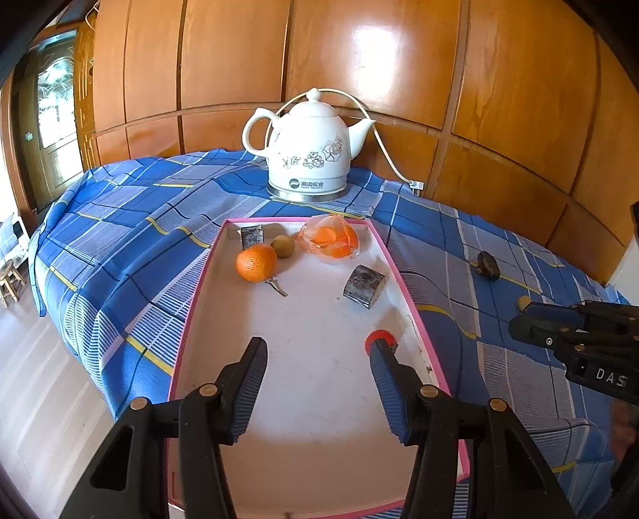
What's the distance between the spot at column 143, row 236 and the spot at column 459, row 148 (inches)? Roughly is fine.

Estimated: 25 in.

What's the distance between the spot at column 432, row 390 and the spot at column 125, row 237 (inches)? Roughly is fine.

Estimated: 15 in.

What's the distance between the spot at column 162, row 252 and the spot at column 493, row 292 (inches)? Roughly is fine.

Estimated: 17 in.

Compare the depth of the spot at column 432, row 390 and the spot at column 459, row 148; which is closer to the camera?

The spot at column 432, row 390 is closer.

